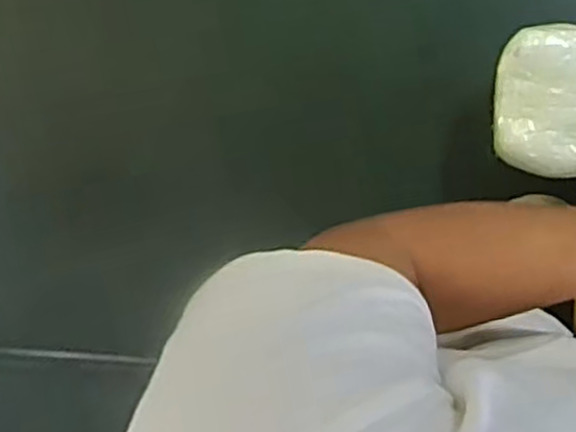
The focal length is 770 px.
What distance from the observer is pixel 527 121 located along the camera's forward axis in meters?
1.28

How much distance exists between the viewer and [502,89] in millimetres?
1283

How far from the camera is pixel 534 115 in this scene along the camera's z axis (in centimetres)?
127.3

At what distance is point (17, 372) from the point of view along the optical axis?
5.794ft

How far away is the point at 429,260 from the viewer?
1.540 feet

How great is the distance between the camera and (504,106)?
4.240 ft

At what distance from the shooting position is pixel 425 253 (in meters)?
0.47

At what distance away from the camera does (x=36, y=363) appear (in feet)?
5.81

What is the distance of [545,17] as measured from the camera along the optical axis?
4.992 feet
